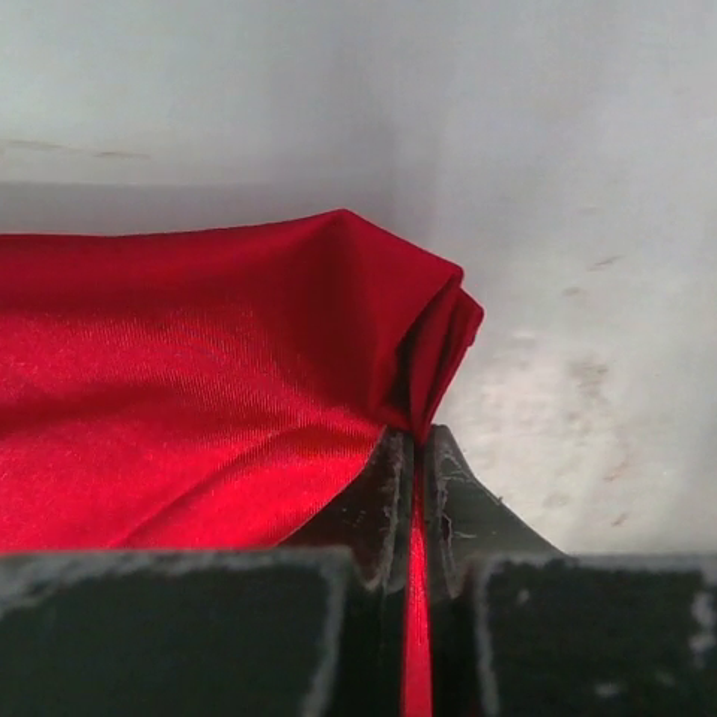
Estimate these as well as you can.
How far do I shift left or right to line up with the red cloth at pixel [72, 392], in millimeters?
Left 78 mm

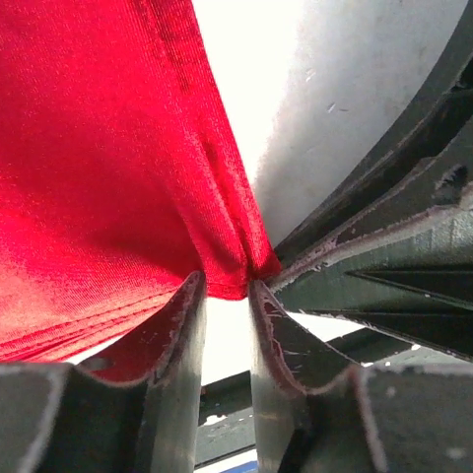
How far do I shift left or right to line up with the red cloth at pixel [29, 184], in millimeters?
Left 54 mm

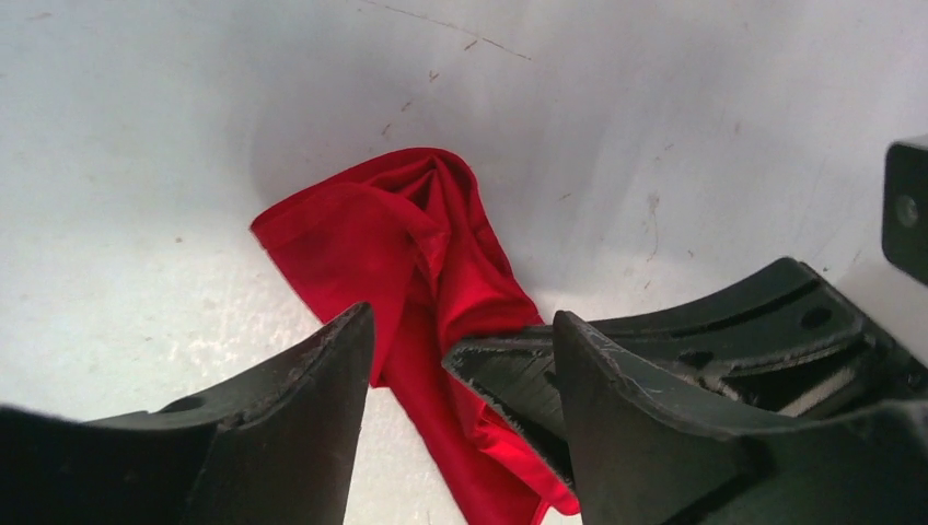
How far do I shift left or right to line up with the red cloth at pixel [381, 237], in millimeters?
Left 30 mm

